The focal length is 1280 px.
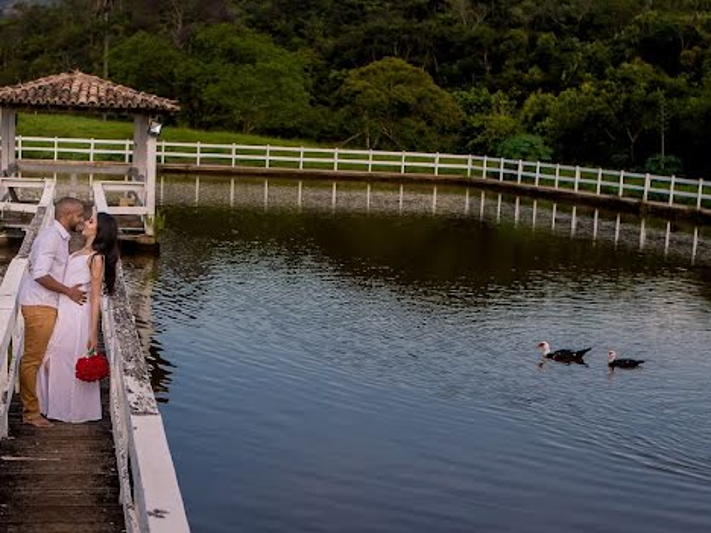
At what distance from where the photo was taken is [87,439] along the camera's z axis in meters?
8.78

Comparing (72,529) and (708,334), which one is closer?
(72,529)

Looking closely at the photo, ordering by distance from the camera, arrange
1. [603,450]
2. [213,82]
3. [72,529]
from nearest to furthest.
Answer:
[72,529] → [603,450] → [213,82]

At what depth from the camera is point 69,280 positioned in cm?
904

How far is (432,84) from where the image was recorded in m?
63.5

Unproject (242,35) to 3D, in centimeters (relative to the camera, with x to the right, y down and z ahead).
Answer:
(-643, -1306, 7282)

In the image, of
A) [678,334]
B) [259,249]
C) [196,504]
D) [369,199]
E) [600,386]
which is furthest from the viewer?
[369,199]

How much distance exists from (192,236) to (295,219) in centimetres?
565

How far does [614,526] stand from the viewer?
33.2 feet

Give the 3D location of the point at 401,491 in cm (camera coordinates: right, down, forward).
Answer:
(39, 190, 1071)

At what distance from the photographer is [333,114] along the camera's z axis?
224 ft

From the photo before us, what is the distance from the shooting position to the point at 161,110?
26908mm

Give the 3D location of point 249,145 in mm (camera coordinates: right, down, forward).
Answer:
(-4732, -5427, 57270)

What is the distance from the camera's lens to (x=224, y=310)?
1873 cm

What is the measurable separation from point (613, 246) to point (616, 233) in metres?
3.66

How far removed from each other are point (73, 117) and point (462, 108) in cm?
2308

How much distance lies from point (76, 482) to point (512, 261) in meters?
19.1

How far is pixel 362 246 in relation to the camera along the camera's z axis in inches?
1103

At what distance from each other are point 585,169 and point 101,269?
3634 cm

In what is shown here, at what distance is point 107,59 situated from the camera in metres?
74.7

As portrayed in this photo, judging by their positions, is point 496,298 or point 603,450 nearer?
point 603,450

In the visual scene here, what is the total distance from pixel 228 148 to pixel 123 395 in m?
46.8

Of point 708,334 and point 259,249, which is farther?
point 259,249
